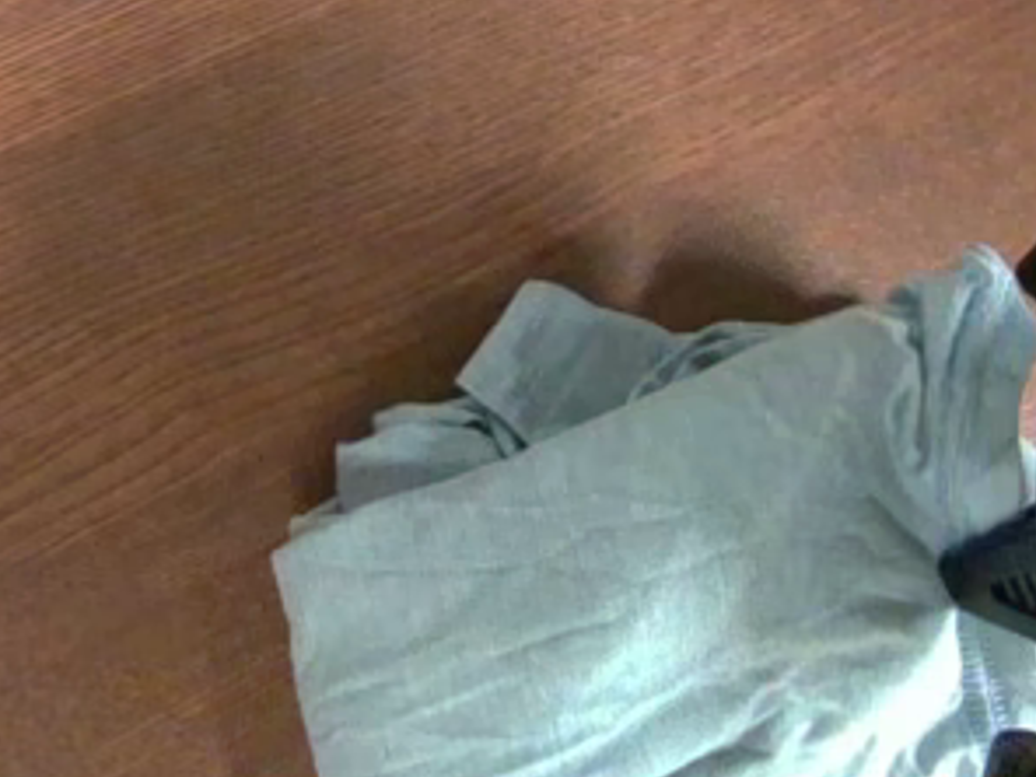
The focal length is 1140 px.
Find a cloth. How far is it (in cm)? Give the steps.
Pixel: (659, 698)
Opposite edges: (298, 692), (935, 572)
Size in pixels = sqrt((935 - 298)**2 + (692 - 572)**2) = 648 px
Actual size ~ 17.1 cm
Distance from the camera = focal length * actual size / size in pixels = 1140 * 17.1 / 648 = 30.1 cm
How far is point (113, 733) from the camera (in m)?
0.303
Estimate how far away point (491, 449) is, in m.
0.316
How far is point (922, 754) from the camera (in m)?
0.307
